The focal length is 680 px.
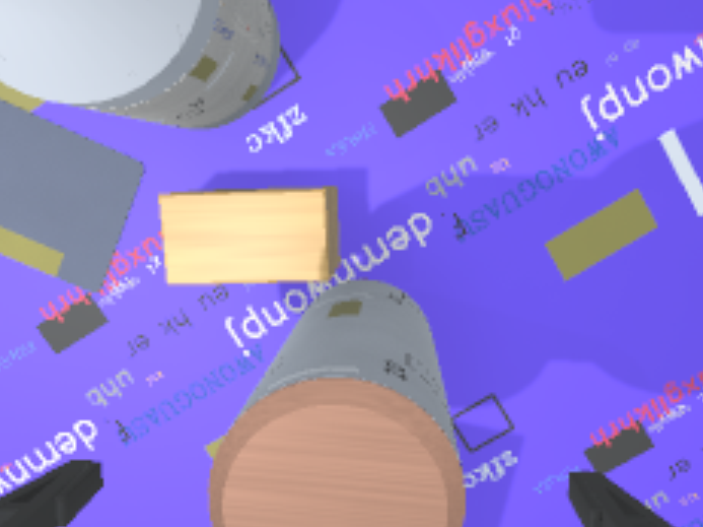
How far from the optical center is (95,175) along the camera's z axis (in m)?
0.263

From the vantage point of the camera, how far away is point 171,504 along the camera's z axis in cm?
28.0

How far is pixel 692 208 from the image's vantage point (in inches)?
9.89

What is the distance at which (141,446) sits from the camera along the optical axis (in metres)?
0.277

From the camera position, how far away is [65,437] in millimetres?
279

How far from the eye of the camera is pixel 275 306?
26.6cm

